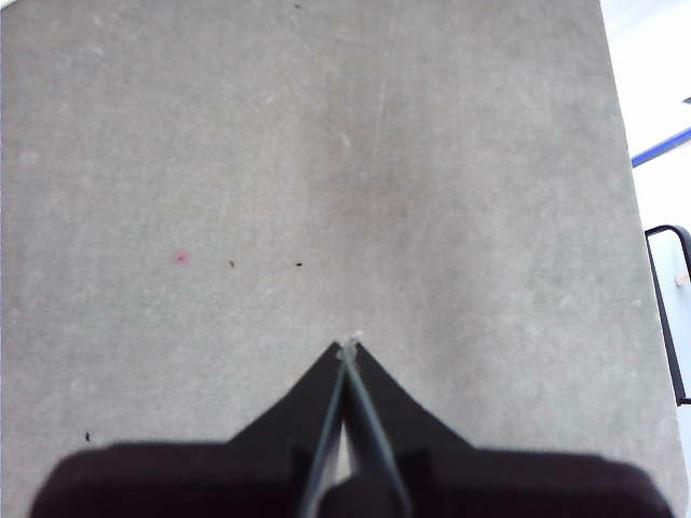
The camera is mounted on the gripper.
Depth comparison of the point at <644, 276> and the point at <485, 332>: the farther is the point at <644, 276>.
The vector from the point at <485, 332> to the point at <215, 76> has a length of 0.318 m.
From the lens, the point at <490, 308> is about 0.442 m away.
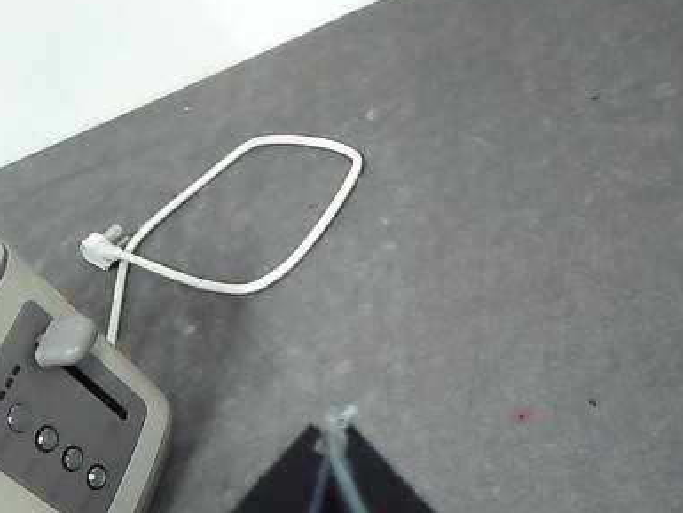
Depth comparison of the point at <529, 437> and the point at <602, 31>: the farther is the point at <602, 31>.
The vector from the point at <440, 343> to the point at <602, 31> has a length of 0.289 m.
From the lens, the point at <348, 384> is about 0.483 m away.
